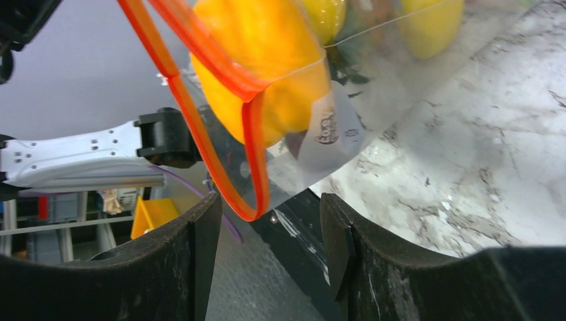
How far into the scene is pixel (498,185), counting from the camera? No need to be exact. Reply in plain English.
228 millimetres.
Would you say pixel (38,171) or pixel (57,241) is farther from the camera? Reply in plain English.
Pixel (57,241) is the more distant one.
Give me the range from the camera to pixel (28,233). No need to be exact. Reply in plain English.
I'd say 2017 millimetres.
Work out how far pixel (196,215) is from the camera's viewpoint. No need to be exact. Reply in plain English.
About 109 millimetres from the camera.
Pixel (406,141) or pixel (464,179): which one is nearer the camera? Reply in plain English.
Pretty sure it's pixel (464,179).
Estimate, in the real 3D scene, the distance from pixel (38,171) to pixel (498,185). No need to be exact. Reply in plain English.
Roughly 555 millimetres.
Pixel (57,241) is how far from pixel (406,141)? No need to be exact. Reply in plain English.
That's roughly 2599 millimetres.
